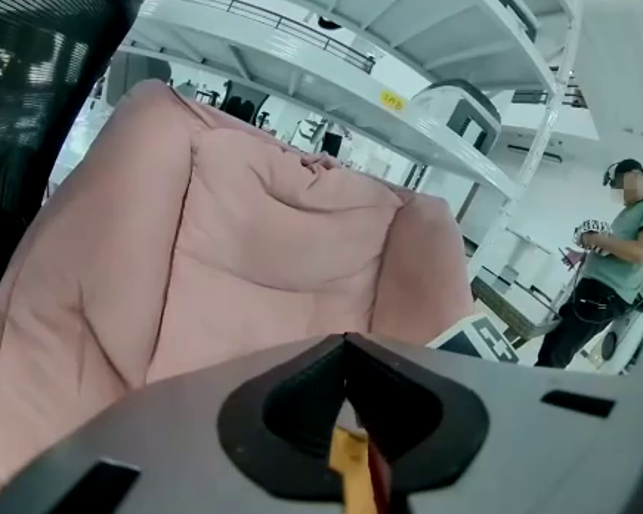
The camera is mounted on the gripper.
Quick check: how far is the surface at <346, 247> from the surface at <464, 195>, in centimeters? About 111.9 centimeters
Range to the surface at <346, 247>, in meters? About 0.371 meters
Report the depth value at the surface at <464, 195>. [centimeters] About 110.2 centimeters
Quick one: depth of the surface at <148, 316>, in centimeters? About 25.6 centimeters
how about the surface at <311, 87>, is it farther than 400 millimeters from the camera Yes
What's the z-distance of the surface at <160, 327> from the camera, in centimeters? About 28.2 centimeters
